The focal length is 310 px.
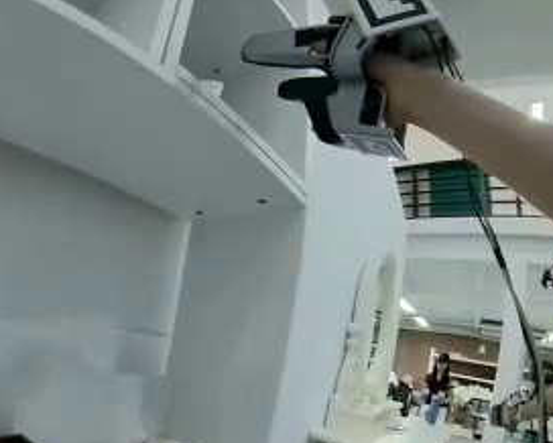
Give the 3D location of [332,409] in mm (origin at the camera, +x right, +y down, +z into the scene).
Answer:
(268, 711, 1112)

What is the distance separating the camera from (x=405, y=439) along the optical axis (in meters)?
1.119

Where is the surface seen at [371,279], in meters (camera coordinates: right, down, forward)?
(0.430, 0.241, 1.445)

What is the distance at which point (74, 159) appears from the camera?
39.1cm

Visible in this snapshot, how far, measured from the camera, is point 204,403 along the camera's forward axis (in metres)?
0.433

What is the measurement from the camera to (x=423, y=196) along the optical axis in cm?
446.2

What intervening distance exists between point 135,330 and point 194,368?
0.411 ft

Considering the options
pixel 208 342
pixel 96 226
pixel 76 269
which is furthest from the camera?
pixel 208 342

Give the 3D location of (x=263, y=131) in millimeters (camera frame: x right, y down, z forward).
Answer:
(-19, -158, 576)

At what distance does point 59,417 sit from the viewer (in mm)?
298

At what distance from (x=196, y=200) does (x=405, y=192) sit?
14.869ft

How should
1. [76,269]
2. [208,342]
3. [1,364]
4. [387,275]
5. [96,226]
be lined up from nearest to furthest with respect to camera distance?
[1,364], [76,269], [96,226], [208,342], [387,275]

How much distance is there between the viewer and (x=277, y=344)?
425 mm

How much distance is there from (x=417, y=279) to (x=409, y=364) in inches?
54.88

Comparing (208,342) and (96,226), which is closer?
(96,226)

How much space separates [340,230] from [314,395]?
605 mm

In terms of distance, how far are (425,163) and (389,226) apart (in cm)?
319.2

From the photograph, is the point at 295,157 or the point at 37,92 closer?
the point at 37,92

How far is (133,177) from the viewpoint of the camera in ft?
1.463

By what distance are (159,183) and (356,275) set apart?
1.086 meters

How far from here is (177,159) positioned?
0.399m

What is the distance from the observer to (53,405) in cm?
29.8
